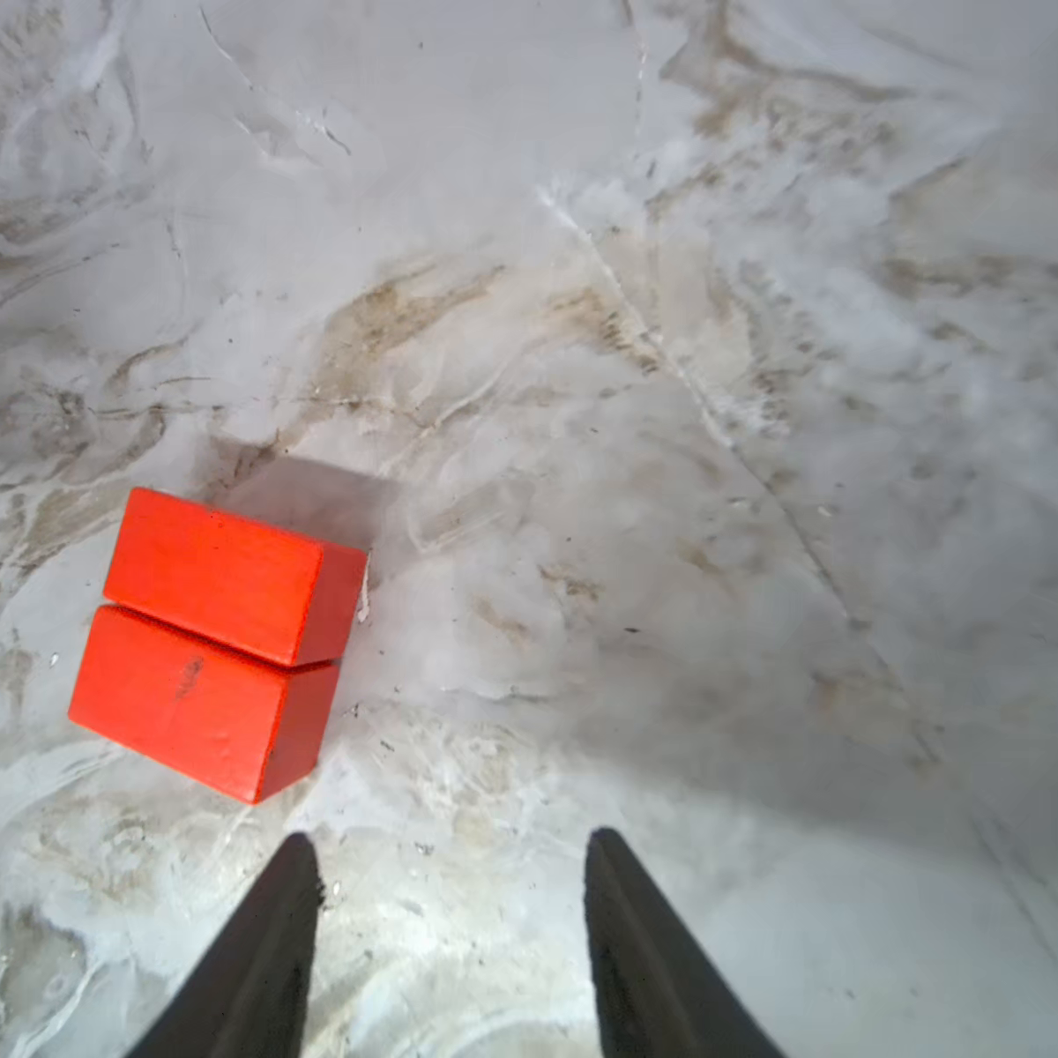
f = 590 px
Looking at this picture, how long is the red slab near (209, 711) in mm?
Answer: 65
